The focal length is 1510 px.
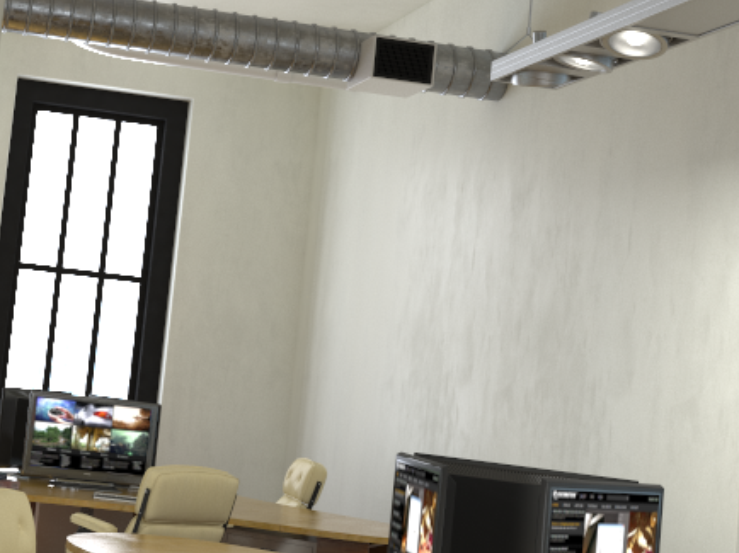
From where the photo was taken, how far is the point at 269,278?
1359 centimetres

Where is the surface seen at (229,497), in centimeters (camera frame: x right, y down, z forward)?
(-74, 117, 804)

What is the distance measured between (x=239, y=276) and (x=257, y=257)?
24cm

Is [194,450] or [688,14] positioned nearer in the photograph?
[688,14]

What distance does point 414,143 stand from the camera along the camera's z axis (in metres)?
11.4

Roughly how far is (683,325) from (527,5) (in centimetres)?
291

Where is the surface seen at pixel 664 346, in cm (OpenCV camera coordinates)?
(140, 33, 779)

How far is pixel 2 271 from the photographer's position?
13.0m

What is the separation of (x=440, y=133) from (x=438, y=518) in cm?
620

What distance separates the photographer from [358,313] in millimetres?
12137

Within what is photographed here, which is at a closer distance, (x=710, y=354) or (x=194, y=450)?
(x=710, y=354)

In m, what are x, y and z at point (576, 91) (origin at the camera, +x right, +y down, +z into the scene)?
(1.15, -1.07, 9.00)

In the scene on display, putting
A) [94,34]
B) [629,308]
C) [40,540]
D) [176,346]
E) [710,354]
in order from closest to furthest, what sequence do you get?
[710,354]
[629,308]
[94,34]
[40,540]
[176,346]

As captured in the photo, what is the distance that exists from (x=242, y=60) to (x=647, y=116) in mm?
2556

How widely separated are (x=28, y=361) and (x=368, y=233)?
32.0 ft

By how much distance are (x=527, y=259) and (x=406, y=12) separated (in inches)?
125

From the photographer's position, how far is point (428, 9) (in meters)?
11.4

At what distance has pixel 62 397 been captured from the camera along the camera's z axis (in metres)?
9.00

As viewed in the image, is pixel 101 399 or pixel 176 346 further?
pixel 176 346

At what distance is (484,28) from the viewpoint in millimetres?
10380

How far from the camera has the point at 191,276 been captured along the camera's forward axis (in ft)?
43.8

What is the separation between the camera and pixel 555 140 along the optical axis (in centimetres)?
917

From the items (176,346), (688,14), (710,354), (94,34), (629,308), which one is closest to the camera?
(688,14)
